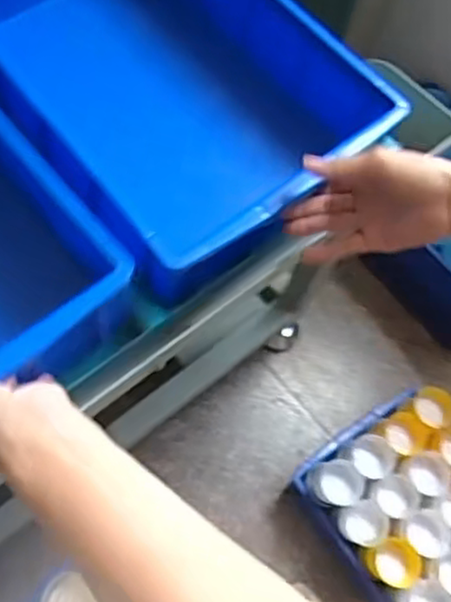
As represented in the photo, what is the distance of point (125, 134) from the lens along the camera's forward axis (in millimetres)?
691

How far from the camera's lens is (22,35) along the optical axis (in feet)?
2.187

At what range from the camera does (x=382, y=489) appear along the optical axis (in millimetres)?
1048

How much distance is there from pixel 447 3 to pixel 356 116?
0.591m

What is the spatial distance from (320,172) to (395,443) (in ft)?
2.089

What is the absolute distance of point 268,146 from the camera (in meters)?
0.727

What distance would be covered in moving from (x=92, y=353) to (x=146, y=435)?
602 mm

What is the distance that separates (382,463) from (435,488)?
0.080 m

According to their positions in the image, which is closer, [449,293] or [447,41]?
[447,41]

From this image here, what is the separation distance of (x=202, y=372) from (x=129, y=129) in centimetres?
53.0

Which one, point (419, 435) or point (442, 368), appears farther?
point (442, 368)

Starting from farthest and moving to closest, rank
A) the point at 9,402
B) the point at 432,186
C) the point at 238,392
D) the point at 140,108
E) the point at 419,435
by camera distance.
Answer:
the point at 238,392
the point at 419,435
the point at 140,108
the point at 432,186
the point at 9,402

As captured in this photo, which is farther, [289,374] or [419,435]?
[289,374]

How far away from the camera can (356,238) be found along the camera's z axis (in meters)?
0.572

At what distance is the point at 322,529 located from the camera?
1171mm

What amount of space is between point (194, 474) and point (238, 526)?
10.6 centimetres

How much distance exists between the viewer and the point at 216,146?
71.6cm

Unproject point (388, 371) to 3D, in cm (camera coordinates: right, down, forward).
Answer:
(28.8, 12.2, 128.1)

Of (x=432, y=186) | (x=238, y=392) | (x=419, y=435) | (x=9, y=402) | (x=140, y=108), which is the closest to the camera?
(x=9, y=402)

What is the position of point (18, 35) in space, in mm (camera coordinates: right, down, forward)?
(-208, -266, 661)

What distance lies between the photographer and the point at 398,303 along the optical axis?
4.330 ft

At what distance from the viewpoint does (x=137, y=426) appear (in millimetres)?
1122

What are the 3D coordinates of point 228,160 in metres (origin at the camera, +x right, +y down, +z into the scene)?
(0.002, -0.146, 0.710)
